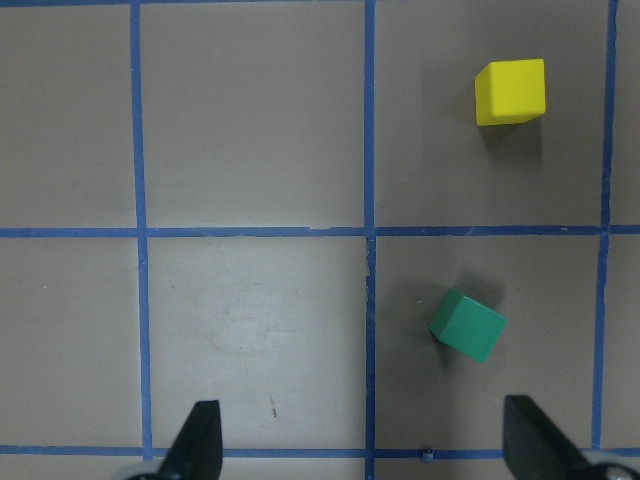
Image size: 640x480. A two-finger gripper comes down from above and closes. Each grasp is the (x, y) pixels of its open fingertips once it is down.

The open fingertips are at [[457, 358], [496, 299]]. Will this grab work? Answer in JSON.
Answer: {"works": true}

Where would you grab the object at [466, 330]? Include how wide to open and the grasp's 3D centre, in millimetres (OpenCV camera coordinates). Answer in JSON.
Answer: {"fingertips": [[440, 346], [486, 297]], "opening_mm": 67, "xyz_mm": [141, 80, 464]}

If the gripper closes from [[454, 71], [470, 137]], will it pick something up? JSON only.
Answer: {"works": false, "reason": "slips"}

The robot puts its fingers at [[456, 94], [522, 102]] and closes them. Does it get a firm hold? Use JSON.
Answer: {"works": false, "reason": "finger_hits_object"}

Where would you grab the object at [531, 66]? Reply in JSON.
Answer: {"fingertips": [[464, 86], [541, 120]]}

